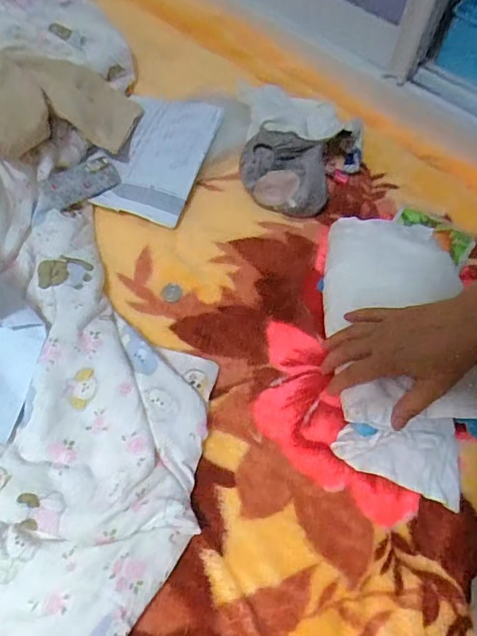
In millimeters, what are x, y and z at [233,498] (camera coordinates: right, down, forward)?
(-5, 170, 449)

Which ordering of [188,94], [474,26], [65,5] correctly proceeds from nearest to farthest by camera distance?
[474,26] < [65,5] < [188,94]

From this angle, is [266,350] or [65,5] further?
[65,5]

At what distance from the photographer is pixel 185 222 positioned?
613mm

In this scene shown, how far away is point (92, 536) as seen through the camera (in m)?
0.389

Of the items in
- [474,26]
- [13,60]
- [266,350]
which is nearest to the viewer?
[266,350]

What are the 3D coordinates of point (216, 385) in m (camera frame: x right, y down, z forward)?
(-0.023, 0.070, 0.500)

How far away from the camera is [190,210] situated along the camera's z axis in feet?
2.053

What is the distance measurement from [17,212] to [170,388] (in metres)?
0.280

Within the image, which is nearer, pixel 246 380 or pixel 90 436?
pixel 90 436

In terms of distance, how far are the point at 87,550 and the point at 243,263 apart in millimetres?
343

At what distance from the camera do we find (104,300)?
51.9 centimetres

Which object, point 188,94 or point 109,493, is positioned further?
point 188,94

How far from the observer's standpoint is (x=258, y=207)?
613 millimetres

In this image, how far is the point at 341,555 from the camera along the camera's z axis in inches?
16.99

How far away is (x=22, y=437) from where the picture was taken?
0.426 m

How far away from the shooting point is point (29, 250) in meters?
0.541

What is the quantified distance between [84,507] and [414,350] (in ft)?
1.023

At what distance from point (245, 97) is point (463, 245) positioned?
382 millimetres

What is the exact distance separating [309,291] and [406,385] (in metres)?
0.174

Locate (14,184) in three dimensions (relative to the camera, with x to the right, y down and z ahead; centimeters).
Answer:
(-25.8, -15.3, 54.7)

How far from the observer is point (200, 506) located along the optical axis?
44.2cm
